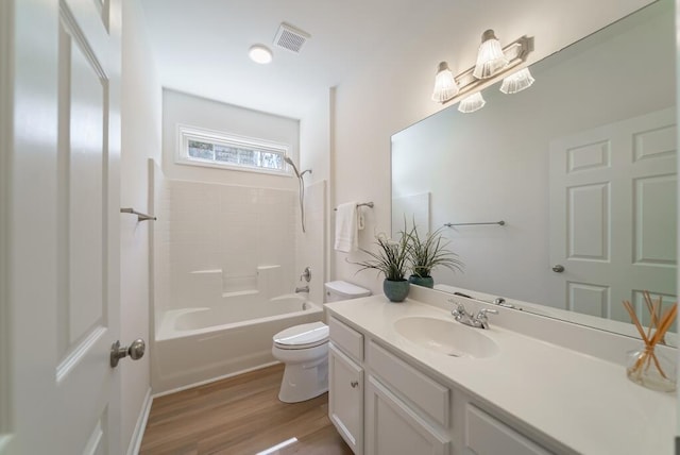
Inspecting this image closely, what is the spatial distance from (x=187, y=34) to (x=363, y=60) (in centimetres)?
133

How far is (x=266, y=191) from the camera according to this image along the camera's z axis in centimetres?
304

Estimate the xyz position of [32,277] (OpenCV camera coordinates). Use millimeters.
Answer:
(-440, 72, 351)

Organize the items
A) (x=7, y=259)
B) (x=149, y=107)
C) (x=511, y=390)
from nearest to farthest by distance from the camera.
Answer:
(x=7, y=259)
(x=511, y=390)
(x=149, y=107)

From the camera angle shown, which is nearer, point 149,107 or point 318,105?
point 149,107

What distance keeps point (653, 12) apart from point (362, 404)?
1.84 m

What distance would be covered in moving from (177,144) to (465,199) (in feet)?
9.15

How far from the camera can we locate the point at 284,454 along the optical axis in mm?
1352

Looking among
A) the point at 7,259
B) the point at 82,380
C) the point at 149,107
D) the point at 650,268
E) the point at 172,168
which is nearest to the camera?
the point at 7,259

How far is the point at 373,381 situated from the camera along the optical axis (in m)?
1.08

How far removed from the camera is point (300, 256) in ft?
10.3

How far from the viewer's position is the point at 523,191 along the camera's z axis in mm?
1127

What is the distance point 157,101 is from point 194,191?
871mm

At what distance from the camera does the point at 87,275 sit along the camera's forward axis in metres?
0.55

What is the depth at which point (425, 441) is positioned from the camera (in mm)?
839

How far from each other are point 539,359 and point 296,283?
2.66 metres

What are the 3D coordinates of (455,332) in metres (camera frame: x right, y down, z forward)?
(0.55, 0.50, 1.17)

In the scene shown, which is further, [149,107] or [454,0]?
[149,107]

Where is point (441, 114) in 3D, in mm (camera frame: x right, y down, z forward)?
(609, -679, 1470)

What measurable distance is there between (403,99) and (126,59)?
1.62 m

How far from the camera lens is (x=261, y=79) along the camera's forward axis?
230 cm

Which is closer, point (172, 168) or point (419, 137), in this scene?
point (419, 137)

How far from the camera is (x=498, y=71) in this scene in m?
1.19
